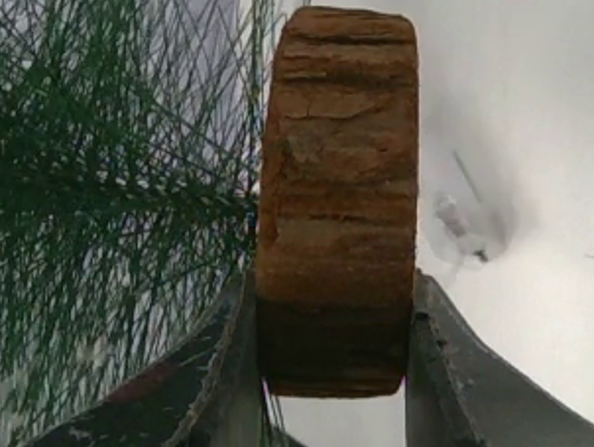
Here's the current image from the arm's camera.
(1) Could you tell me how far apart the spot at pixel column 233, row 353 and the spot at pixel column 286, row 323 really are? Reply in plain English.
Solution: The segment joining the spot at pixel column 233, row 353 and the spot at pixel column 286, row 323 has a length of 2.4 centimeters.
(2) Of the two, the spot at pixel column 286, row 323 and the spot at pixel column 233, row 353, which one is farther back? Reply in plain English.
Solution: Of the two, the spot at pixel column 286, row 323 and the spot at pixel column 233, row 353, the farther is the spot at pixel column 286, row 323.
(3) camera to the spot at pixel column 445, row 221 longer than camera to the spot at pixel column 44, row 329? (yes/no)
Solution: Yes
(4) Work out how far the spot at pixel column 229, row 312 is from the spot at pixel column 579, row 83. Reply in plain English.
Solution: Measured point to point, the spot at pixel column 229, row 312 and the spot at pixel column 579, row 83 are 21.8 centimeters apart.
